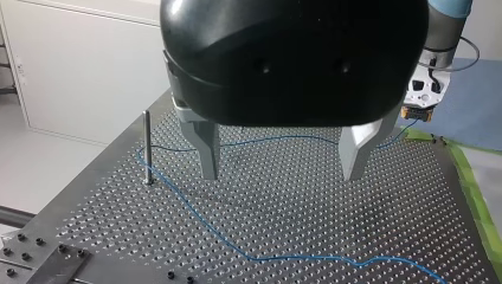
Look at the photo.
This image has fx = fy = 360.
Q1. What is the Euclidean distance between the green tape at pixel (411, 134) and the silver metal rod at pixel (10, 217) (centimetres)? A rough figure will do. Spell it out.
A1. ninety-eight centimetres

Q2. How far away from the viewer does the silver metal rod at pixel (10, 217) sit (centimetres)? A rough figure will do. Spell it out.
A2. sixty-three centimetres

